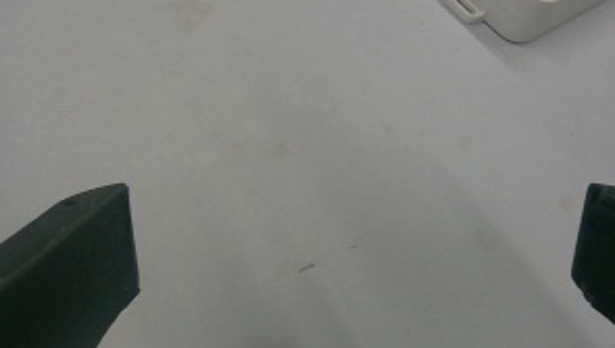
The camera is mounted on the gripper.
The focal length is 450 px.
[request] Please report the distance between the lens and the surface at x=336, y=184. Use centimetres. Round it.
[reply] 18 cm
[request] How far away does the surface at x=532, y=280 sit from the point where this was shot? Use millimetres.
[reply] 170 mm
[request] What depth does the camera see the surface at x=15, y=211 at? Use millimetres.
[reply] 165 mm
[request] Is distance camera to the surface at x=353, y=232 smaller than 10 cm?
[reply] no
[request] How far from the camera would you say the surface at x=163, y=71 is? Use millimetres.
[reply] 200 mm
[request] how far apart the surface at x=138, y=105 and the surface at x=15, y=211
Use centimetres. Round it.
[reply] 6 cm
